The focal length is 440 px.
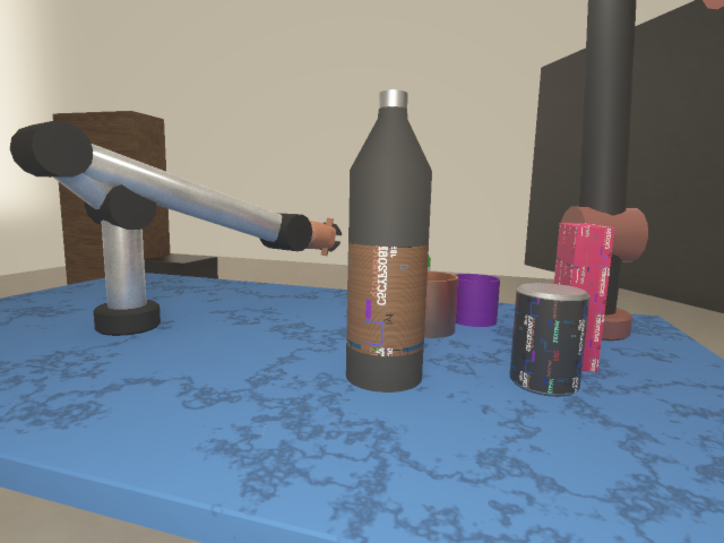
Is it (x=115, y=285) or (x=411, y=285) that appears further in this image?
(x=115, y=285)

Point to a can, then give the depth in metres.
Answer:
(549,338), 0.452 metres

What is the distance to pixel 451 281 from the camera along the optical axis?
0.65 m

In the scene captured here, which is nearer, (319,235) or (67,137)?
(67,137)

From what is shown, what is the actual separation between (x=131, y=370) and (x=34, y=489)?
0.18 metres

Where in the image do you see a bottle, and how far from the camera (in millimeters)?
(388, 253), 440 millimeters

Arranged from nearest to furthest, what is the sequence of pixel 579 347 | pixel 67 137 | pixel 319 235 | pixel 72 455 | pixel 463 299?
pixel 72 455 < pixel 579 347 < pixel 67 137 < pixel 463 299 < pixel 319 235

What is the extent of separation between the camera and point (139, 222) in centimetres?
62.6

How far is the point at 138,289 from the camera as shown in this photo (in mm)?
647

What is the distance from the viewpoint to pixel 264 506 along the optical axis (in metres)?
0.29

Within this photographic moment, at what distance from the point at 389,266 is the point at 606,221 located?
0.40 metres

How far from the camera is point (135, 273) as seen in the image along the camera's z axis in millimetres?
640

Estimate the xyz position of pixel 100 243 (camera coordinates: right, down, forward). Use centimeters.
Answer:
(-142.0, -15.0, 237.6)

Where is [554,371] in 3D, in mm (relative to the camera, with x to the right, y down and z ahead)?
(201, 104, 456)

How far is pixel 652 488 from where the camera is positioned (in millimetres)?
317

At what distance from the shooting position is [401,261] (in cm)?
44.3

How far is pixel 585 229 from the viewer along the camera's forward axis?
1.683 feet

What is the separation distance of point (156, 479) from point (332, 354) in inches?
11.17

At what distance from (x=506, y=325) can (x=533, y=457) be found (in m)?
0.40

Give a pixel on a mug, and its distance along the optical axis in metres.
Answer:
[477, 300], 0.709 metres
